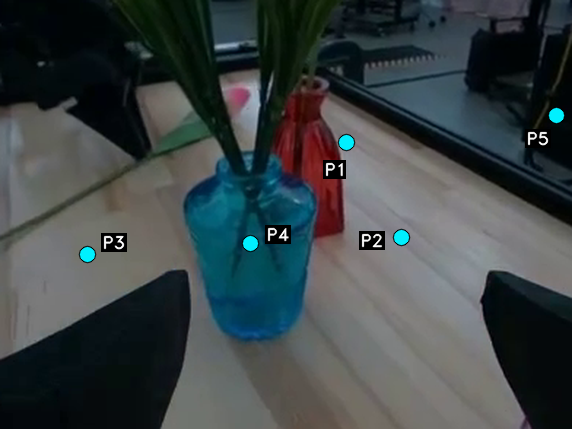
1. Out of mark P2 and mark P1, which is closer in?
mark P2
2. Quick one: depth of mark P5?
about 2137 mm
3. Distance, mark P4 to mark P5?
about 2331 mm
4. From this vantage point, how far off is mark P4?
about 238 mm
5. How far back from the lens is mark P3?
about 338 mm
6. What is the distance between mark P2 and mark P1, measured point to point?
about 172 mm
